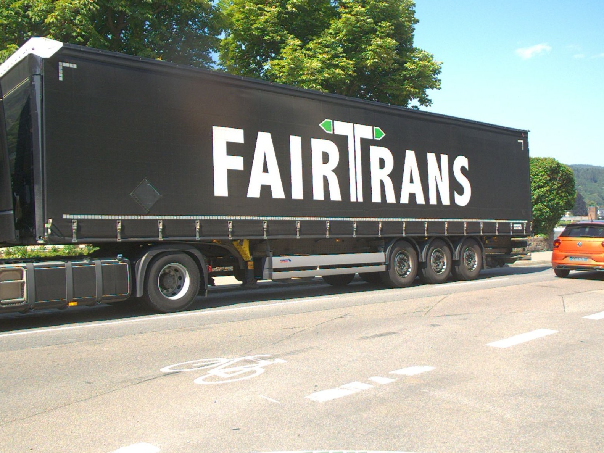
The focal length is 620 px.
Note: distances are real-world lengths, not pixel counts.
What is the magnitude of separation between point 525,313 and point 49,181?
24.9 feet

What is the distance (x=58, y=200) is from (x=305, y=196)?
475 cm

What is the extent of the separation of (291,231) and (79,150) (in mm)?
4372

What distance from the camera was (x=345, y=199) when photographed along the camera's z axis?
12.9 metres

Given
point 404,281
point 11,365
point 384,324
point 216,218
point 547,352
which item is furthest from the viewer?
point 404,281

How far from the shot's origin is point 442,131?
15193mm

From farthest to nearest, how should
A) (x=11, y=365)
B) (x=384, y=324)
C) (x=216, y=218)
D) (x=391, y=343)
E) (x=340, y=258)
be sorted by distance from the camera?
(x=340, y=258) → (x=216, y=218) → (x=384, y=324) → (x=391, y=343) → (x=11, y=365)

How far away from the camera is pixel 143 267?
10042 mm

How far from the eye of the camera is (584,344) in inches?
297

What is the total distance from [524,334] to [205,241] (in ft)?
18.7

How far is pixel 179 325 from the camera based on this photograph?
8.96 m

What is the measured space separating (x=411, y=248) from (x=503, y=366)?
7988mm

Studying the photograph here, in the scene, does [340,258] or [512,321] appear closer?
[512,321]

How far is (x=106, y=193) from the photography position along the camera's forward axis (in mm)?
9621

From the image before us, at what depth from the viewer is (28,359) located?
6.82 metres

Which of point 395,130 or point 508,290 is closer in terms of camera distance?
point 508,290

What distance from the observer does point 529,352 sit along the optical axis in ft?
23.3

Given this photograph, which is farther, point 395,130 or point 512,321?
point 395,130

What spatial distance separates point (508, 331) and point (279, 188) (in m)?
5.20

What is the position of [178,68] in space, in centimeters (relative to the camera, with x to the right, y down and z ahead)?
(-211, -256, 1052)

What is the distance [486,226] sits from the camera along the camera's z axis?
16161 millimetres

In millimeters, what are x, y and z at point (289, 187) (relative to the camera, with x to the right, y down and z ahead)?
(-231, -714, 11892)

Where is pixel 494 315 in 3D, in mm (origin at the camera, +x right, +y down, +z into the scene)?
(2977, 1320, 9497)
